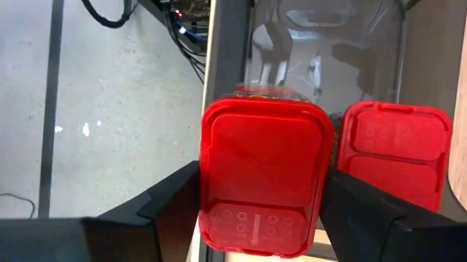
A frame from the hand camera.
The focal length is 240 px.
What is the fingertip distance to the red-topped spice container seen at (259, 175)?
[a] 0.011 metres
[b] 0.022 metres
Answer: [b] 0.022 metres
